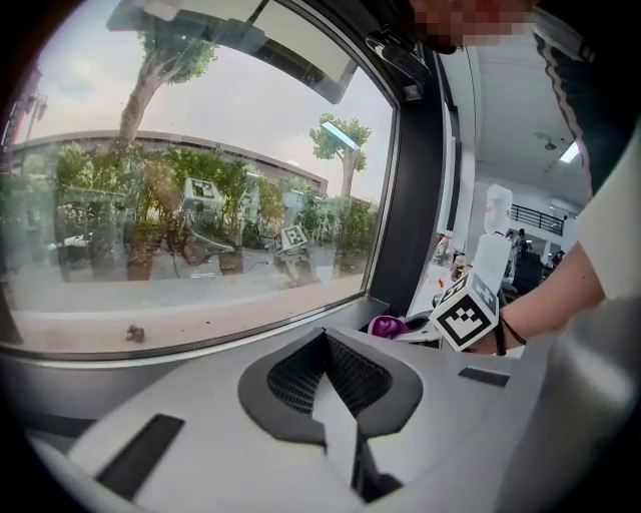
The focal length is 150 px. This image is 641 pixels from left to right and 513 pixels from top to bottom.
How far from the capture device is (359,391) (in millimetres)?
69

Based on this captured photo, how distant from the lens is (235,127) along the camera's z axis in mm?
136

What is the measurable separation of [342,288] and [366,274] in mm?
95

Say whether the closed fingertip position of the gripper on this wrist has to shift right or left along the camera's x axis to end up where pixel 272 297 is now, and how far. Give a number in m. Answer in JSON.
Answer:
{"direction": "left", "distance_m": 0.085}

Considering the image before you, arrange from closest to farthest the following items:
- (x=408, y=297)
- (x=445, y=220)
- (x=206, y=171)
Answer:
(x=206, y=171), (x=408, y=297), (x=445, y=220)

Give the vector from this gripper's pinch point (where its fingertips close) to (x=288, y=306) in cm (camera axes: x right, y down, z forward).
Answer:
(-6.4, 3.4, 14.3)

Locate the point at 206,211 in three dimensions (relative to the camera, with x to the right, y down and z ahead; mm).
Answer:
(-130, -50, 145)

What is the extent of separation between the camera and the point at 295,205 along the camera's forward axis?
0.222 m

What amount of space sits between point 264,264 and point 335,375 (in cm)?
16.8

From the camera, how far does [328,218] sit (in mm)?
271

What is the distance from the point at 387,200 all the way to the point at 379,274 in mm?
194

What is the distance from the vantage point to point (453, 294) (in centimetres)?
16.4

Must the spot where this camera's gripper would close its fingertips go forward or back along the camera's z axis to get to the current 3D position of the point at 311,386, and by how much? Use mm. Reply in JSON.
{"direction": "back", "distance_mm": 26}

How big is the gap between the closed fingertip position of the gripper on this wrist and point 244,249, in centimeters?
14.6

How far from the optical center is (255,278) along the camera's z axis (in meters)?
0.205

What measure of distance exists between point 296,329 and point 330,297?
11.2 cm

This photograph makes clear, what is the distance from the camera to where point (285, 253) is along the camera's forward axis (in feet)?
0.757

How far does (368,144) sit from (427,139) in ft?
0.513

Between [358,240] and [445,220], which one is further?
[445,220]

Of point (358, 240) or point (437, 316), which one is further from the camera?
point (358, 240)

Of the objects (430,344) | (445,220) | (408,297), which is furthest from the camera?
(445,220)

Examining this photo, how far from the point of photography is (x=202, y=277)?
156 mm

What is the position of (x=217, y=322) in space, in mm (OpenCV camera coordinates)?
(-140, 90, 172)

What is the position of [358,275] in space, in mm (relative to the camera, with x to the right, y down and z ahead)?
(94, 49, 379)

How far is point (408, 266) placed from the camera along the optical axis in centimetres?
33.3

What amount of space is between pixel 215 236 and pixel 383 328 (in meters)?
0.288

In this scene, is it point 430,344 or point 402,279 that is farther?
point 402,279
